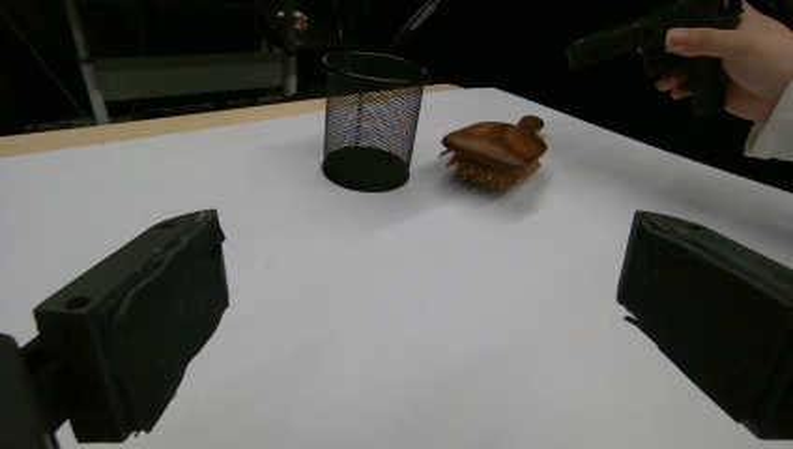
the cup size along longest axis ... 13 cm
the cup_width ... 8 cm
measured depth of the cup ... 34 cm
